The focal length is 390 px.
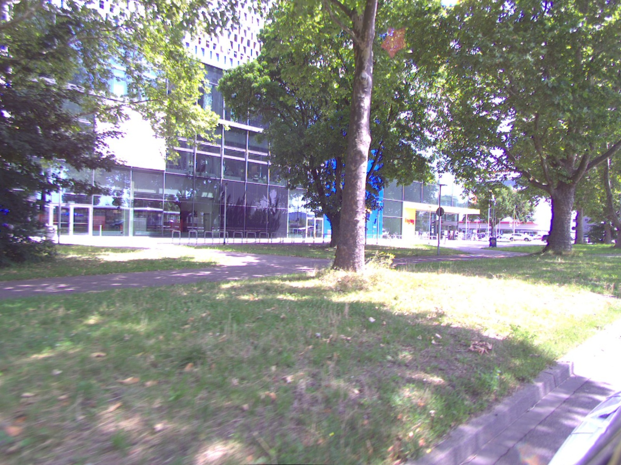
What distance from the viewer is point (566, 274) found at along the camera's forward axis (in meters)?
11.0

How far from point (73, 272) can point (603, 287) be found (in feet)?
45.8

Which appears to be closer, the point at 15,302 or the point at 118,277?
the point at 15,302

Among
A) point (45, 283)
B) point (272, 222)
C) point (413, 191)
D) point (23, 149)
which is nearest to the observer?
point (45, 283)

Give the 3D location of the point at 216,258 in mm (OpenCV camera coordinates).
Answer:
(-4105, 1085, 16612)

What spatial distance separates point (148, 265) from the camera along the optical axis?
1359 centimetres

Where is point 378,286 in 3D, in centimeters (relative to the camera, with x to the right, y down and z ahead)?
(135, 104, 788)

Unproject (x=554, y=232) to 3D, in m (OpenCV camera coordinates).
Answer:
(13.32, -0.01, 21.96)

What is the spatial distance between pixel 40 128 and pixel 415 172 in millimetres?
28695

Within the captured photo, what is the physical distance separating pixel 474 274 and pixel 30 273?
1281 centimetres

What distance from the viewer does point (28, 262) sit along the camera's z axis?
1332cm

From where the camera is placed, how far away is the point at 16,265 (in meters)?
12.6

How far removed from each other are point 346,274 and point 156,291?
12.8 feet

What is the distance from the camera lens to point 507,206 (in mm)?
73987

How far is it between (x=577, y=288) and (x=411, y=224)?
49.0 meters

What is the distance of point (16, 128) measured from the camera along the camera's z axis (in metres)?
13.1

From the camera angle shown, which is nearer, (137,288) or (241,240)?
(137,288)

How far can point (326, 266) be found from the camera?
8.92 metres

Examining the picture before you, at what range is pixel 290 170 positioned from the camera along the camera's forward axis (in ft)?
92.3

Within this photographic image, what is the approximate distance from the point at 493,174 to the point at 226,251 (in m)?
22.3

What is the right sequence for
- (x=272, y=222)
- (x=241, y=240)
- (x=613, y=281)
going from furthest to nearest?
1. (x=272, y=222)
2. (x=241, y=240)
3. (x=613, y=281)

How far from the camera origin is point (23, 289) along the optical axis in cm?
832

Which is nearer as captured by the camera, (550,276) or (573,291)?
(573,291)
